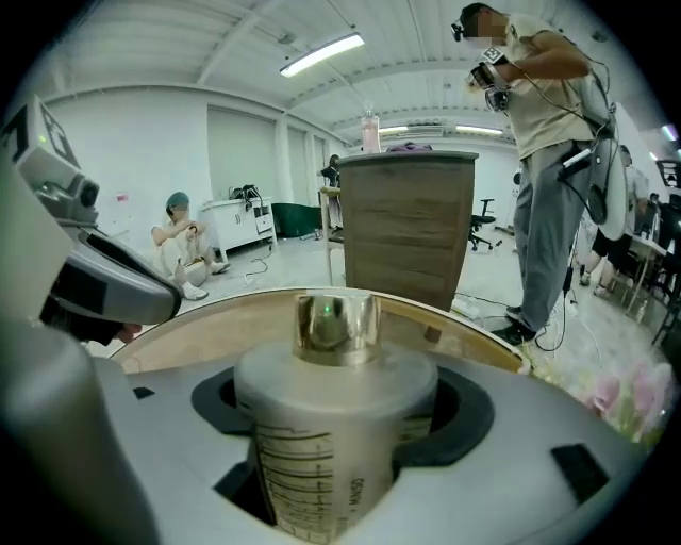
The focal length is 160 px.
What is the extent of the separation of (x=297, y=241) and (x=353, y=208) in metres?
2.277

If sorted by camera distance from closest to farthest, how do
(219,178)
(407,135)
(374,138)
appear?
(374,138) → (219,178) → (407,135)

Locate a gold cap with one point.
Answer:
[336,323]

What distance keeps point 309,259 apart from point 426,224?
1.480m

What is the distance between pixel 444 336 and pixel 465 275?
4.731 feet

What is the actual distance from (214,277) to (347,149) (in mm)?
5372

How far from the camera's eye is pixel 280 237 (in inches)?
120.05

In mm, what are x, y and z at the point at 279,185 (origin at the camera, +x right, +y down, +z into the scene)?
(-1275, -1787, 3112)

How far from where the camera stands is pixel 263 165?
267.6 cm

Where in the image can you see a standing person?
(552, 159)

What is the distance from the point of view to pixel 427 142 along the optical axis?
3.482m

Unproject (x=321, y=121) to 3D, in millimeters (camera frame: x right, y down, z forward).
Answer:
(-432, -3808, 3281)

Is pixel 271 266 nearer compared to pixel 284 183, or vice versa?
pixel 271 266

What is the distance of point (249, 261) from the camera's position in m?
1.873

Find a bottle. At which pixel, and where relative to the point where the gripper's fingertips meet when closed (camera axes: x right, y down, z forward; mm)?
(370, 130), offset (132, -591, 396)

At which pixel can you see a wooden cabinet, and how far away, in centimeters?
[411, 224], 50.9 centimeters

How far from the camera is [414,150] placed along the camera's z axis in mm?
441

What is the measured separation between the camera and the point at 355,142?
14.917 feet

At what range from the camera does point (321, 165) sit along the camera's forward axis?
406.0 cm

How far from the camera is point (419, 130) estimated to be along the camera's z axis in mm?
3224

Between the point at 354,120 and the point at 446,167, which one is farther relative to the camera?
the point at 354,120

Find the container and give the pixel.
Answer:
(332,426)
